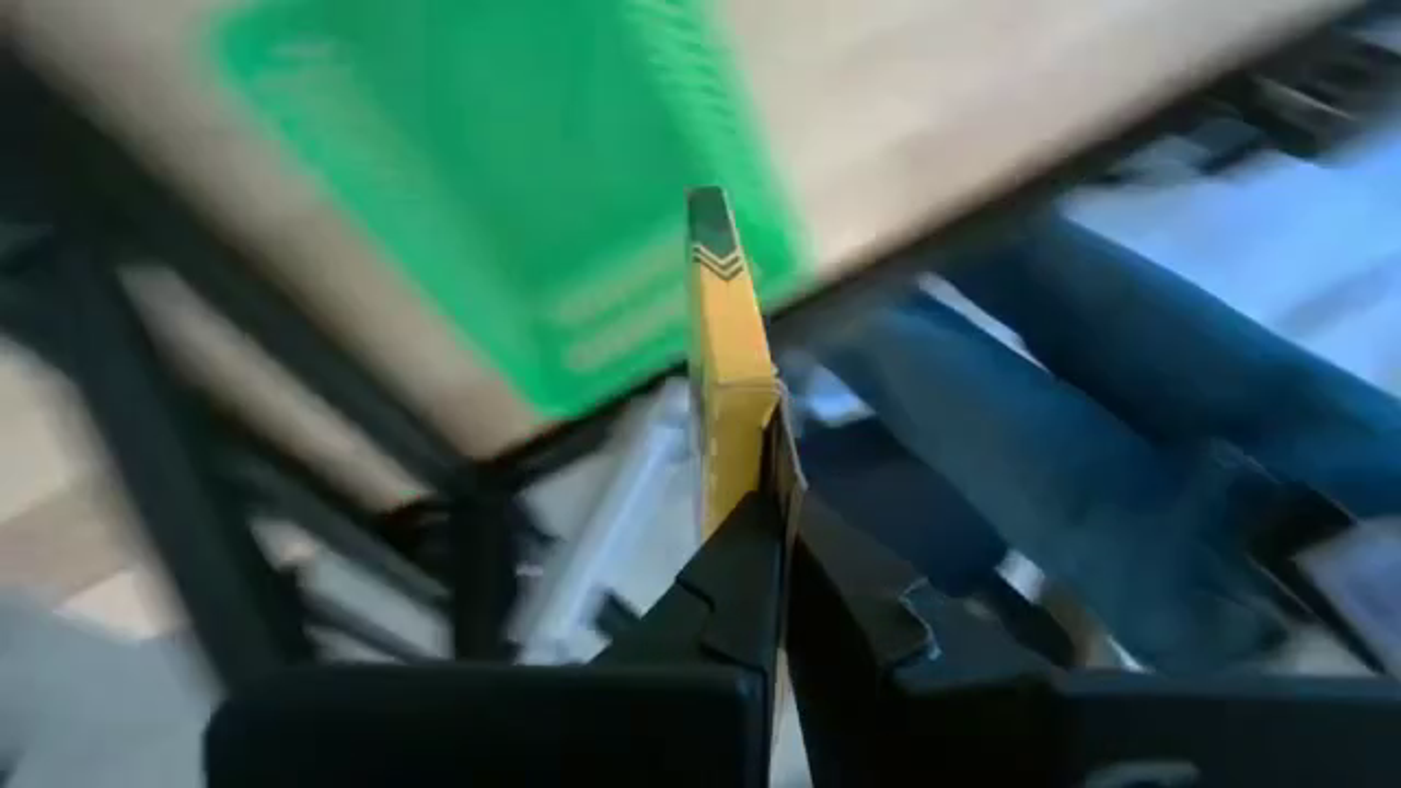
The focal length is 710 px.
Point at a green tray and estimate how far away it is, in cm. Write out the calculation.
Pixel: (508, 128)
Endpoints: (371, 232), (717, 43)
Apparent size = sqrt((717 - 371)^2 + (232 - 43)^2) = 394 px
Real size: about 13.6 cm
Distance = focal length * real size / apparent size = 710 * 13.6 / 394 = 24.5 cm
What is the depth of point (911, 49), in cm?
27.9
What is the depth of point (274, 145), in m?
0.23
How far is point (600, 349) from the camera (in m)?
0.28
